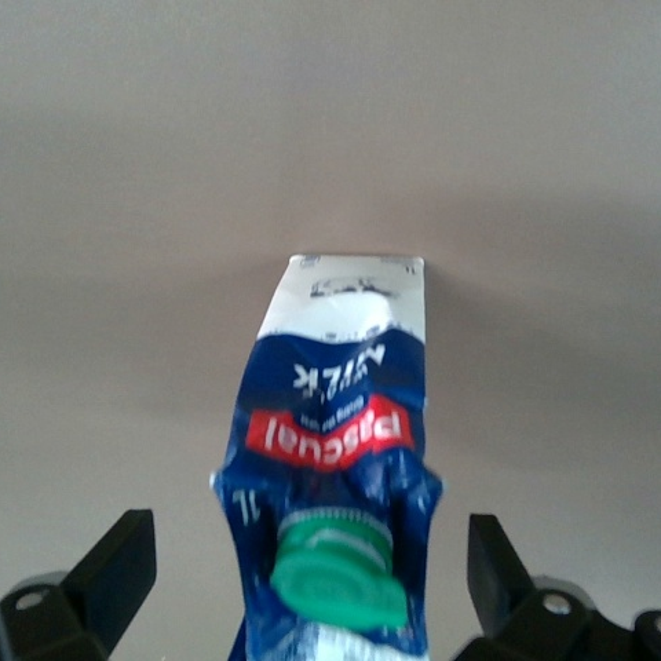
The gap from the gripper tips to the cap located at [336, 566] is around 1.5 inches.
